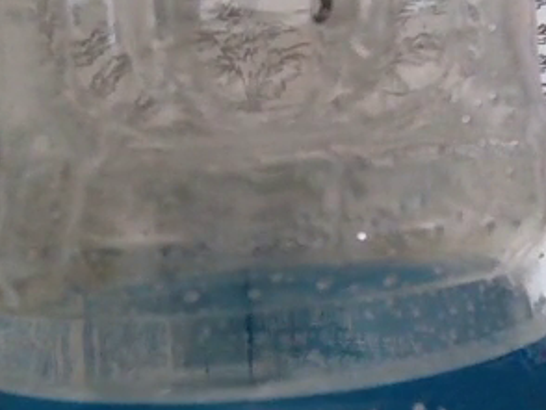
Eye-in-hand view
### How far away does point [231, 104] sit from the point where this was shot?
0.108 metres.

### What is the depth value of point [45, 230]?
0.098 metres.

### What's the 3D distance point [429, 128] to point [45, 230]?
0.063 metres.

### How far is point [429, 128] from me, looking through this camera?
0.119 metres.

### Is point [520, 102] set back farther from the camera than point [54, 353]?
Yes.

### How far from the camera would you say point [292, 158] is?
0.111 metres.

